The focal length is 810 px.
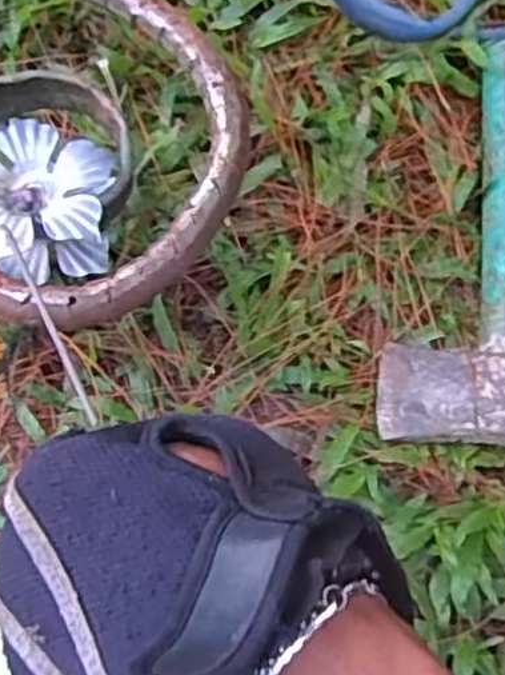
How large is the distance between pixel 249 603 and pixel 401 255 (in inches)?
14.03

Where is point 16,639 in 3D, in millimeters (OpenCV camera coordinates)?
(-63, 81, 211)

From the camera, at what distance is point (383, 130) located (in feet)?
1.74

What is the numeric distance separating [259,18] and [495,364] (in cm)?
27.6

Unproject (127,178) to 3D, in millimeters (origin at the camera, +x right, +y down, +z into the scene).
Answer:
(-62, -79, 403)

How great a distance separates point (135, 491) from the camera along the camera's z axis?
0.688 feet

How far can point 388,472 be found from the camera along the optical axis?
1.519 ft

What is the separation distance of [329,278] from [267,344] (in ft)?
0.20

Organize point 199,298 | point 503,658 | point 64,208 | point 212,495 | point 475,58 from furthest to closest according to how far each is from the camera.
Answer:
point 475,58 > point 199,298 > point 503,658 > point 64,208 > point 212,495

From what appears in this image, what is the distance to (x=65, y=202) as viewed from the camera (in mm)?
386

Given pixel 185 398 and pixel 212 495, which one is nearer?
pixel 212 495

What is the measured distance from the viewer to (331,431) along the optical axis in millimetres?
462

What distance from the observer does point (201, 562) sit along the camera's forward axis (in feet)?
0.62

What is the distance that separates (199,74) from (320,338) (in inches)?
6.37

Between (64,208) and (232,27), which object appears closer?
(64,208)

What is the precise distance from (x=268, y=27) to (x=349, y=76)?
0.205 ft

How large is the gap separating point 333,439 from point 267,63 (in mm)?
254

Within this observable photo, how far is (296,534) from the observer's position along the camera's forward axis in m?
0.18

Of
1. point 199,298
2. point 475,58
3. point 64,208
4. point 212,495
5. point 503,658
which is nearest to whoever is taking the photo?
point 212,495

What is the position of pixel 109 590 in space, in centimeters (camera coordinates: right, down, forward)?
(-3.6, 6.3, 20.0)

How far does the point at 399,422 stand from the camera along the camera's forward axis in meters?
0.47

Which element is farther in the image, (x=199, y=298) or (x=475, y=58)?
(x=475, y=58)

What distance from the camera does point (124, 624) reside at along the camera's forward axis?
0.20 meters
